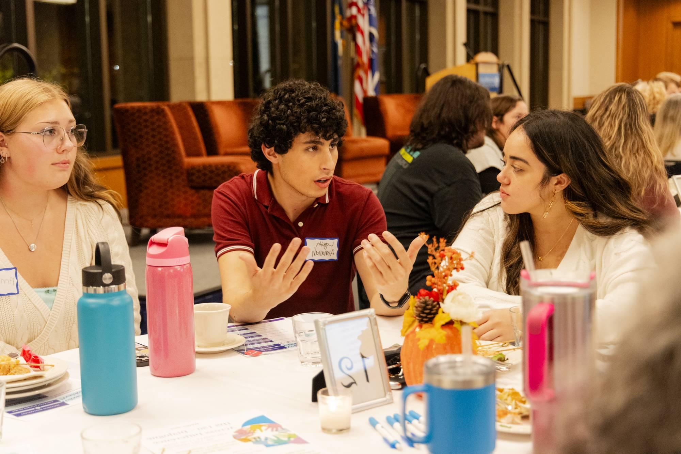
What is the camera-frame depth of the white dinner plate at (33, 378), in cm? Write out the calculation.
Opposite edges: (6, 387), (66, 362)
True span across the line of sight ≈ 11.1 cm
Span in pixels = √((66 - 6)² + (387 - 362)²) = 65 px
Focal length ≈ 1430 px
Distance from the camera = focal length × true span / span in pixels = 1430 × 11.1 / 65 = 244.2 cm
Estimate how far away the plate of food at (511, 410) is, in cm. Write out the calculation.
Opposite edges: (513, 387), (513, 433)
True span across the line of sight ≈ 7.3 cm
Span in pixels = 433 - 387 = 46 px
Distance from the camera = focal length × true span / span in pixels = 1430 × 7.3 / 46 = 226.9 cm
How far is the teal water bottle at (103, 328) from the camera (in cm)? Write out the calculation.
Opposite edges: (101, 241), (111, 414)
True span across the line of sight ≈ 28.2 cm
Span in pixels = √((111 - 101)² + (414 - 241)²) = 173 px
Distance from the camera = focal length × true span / span in pixels = 1430 × 28.2 / 173 = 233.1 cm
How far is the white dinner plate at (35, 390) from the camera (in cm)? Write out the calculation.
Opposite edges: (5, 394), (67, 378)
True span across the line of sight ≈ 10.9 cm
Span in pixels = √((67 - 5)² + (394 - 378)²) = 64 px
Distance from the camera = focal length × true span / span in pixels = 1430 × 10.9 / 64 = 243.5 cm
